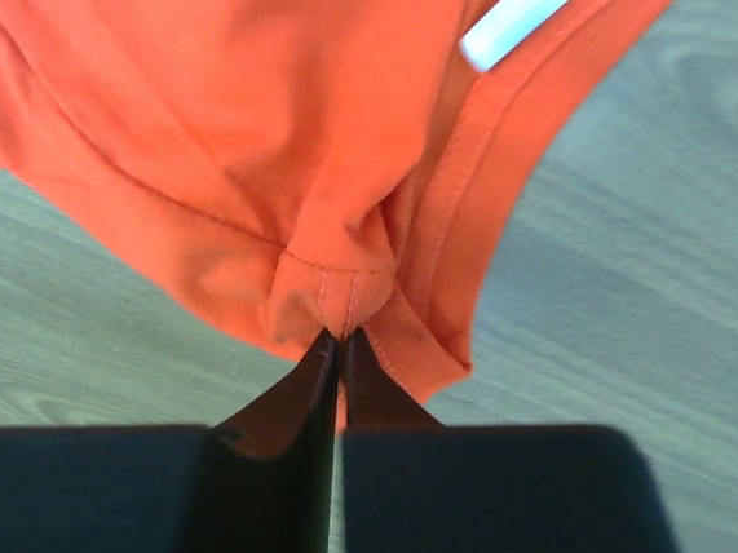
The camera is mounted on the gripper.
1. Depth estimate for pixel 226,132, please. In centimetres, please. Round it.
14 centimetres.
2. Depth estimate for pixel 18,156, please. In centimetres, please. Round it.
15 centimetres.
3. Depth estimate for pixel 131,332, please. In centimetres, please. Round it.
19 centimetres.
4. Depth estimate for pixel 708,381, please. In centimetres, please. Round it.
17 centimetres.
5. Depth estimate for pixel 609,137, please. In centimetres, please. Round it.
14 centimetres.
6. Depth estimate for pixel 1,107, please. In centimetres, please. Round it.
15 centimetres.
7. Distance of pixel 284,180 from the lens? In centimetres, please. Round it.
15 centimetres.
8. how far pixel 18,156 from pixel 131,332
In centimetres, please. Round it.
7 centimetres.
